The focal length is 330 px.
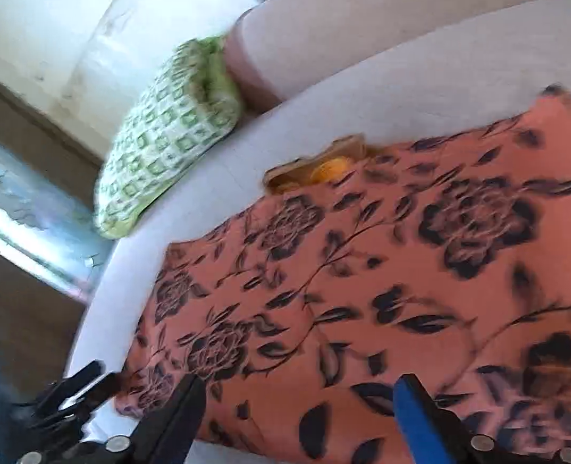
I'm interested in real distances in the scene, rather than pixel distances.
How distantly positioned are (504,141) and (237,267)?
0.262m

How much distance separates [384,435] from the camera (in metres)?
0.129

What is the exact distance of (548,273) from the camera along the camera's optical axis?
124mm

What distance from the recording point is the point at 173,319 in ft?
1.122

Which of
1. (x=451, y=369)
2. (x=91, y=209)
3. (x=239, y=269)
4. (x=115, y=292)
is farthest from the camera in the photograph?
(x=91, y=209)

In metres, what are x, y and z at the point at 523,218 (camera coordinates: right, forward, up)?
(0.135, 0.152, 0.014)

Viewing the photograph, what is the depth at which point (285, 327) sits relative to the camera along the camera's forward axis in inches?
8.67

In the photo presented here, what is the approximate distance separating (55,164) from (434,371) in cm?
131.5

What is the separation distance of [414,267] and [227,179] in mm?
429

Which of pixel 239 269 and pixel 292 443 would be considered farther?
pixel 239 269

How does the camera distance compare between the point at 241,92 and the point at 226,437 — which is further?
the point at 241,92

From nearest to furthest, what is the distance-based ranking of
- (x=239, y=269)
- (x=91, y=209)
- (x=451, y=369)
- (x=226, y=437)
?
(x=451, y=369) < (x=226, y=437) < (x=239, y=269) < (x=91, y=209)

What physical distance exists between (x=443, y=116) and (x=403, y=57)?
0.246 metres

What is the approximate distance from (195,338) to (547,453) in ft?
0.944

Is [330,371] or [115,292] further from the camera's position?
[115,292]

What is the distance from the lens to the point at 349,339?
0.593 ft

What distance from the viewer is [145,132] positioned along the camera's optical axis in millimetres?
707

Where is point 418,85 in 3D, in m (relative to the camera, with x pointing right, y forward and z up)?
(0.170, 0.375, 0.199)

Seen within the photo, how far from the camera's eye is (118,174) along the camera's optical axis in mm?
756

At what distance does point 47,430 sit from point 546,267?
0.385m

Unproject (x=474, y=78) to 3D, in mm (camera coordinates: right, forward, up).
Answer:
(215, 308, 191)

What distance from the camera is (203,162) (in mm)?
754

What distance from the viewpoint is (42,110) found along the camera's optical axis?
3.260 feet
